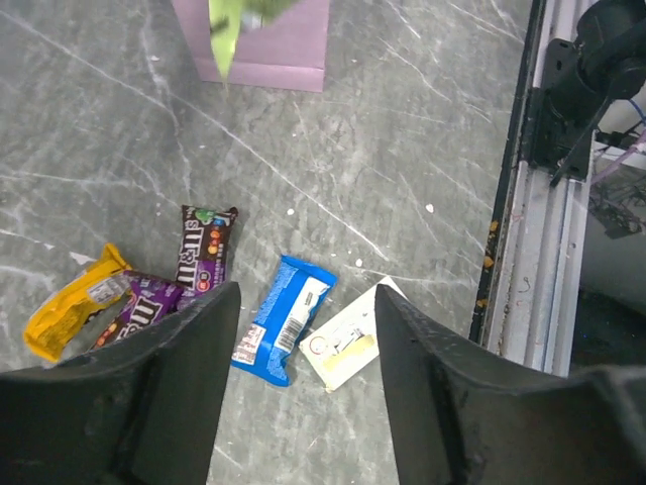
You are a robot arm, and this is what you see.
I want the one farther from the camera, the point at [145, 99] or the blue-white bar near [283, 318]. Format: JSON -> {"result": "point at [145, 99]"}
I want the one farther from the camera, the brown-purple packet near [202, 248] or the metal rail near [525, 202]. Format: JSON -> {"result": "metal rail"}
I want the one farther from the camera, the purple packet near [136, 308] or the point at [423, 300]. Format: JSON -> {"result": "point at [423, 300]"}
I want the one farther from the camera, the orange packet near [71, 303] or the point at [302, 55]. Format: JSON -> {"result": "point at [302, 55]"}
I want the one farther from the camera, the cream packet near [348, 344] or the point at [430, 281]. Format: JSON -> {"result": "point at [430, 281]"}
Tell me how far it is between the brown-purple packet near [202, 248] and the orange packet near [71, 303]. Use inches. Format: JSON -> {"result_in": 5.1}
